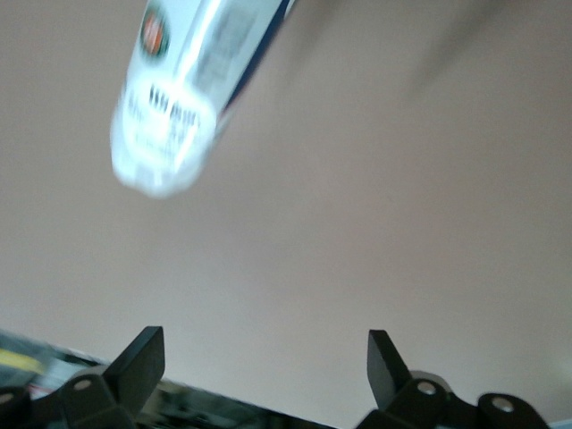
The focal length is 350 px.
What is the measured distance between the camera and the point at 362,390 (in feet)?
2.157

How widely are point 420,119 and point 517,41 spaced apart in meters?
0.079

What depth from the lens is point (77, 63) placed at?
27.4 centimetres

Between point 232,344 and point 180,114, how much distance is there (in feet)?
1.478

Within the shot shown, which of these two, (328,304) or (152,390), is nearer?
(152,390)

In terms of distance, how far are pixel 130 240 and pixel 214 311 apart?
0.165 metres

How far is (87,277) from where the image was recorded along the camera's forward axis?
18.86 inches

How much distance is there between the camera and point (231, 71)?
202 millimetres

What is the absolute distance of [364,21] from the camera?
237 mm

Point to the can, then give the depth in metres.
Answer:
(179,88), 0.206 metres

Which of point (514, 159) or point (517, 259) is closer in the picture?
point (514, 159)

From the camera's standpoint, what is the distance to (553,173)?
0.305m

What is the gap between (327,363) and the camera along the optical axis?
1.938 feet

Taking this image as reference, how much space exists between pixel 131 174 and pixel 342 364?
1.580ft

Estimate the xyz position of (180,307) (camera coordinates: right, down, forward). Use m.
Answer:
(-0.159, 0.131, 0.509)

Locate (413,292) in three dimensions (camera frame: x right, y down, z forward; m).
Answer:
(0.158, 0.094, 0.438)

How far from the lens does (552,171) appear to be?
0.997ft

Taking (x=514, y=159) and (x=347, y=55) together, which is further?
(x=514, y=159)
